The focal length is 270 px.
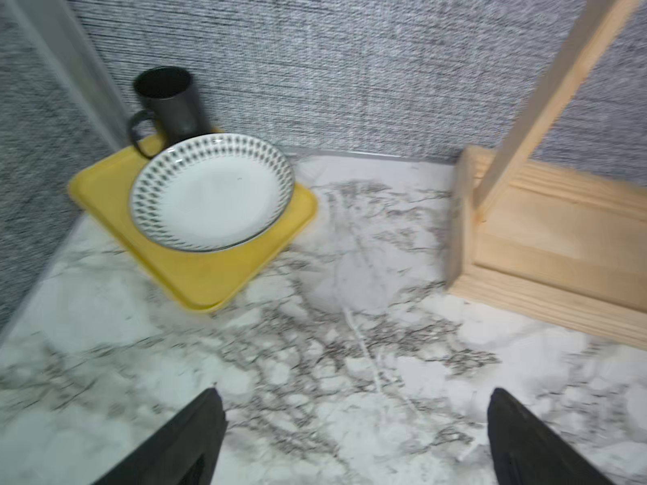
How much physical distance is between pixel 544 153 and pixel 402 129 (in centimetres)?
27.2

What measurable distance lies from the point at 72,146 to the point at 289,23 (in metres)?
0.367

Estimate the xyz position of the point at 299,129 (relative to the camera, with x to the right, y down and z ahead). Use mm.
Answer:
(-40, -186, 490)

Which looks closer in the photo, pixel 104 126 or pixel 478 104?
pixel 478 104

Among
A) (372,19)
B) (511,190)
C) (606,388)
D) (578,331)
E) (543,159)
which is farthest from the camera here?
(543,159)

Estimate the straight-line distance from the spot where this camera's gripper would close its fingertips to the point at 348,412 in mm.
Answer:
207

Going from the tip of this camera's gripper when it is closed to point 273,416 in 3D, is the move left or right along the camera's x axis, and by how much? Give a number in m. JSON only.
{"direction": "left", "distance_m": 0.057}

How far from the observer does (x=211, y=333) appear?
307mm

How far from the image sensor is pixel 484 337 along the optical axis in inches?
12.04

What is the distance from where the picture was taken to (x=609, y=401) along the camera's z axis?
27.0 centimetres

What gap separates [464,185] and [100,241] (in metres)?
0.487

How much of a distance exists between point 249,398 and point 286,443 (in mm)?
54

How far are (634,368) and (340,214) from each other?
1.333 ft

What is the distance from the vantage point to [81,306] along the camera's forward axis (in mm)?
323

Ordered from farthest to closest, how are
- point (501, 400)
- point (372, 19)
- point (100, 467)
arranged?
point (372, 19)
point (100, 467)
point (501, 400)

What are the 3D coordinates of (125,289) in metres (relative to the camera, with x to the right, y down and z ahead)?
(-0.224, 0.051, 0.334)

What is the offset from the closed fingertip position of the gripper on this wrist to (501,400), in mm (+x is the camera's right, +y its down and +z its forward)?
(47, -5, -14)

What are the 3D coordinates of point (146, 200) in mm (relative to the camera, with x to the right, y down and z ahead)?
(-227, -51, 376)

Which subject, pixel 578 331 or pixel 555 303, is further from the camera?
pixel 578 331

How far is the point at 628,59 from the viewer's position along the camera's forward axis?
35.3cm

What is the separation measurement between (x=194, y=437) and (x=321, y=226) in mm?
312

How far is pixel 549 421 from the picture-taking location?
26.1 cm

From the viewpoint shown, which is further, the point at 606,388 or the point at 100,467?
the point at 606,388

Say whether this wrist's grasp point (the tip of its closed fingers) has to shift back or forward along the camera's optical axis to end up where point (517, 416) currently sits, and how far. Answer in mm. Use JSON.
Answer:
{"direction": "back", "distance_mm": 22}

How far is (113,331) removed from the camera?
1.013 ft

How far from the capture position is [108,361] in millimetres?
294

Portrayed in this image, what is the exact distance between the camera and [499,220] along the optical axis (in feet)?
1.289
